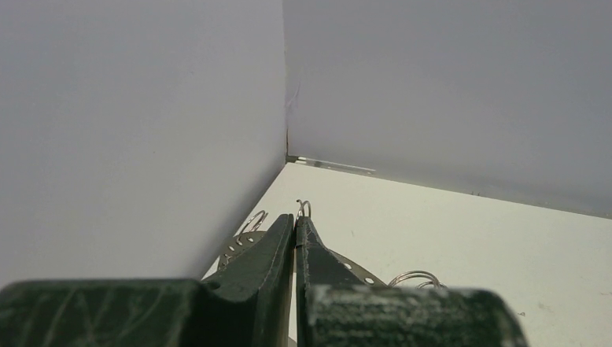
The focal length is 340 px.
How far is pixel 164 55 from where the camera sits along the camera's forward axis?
0.383m

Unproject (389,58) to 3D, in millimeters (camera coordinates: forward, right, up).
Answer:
(655, 160, 219)

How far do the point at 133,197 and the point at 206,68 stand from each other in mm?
197

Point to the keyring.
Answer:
(348,267)

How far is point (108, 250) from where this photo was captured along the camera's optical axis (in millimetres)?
352

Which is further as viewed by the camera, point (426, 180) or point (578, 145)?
point (426, 180)

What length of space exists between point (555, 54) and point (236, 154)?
56.2 cm

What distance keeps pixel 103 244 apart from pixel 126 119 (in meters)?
0.130

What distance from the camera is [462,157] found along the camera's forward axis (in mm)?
711

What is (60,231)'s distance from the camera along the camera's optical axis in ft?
0.974

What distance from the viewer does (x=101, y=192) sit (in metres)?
0.333

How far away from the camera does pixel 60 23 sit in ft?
0.880

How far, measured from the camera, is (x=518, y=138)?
0.653 metres

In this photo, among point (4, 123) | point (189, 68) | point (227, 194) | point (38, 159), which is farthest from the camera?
point (227, 194)

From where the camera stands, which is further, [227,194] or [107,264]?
[227,194]

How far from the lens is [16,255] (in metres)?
0.264

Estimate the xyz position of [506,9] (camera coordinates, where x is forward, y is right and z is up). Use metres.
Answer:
(0.553, 0.325, 0.267)

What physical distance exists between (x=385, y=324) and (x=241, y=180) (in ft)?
2.018
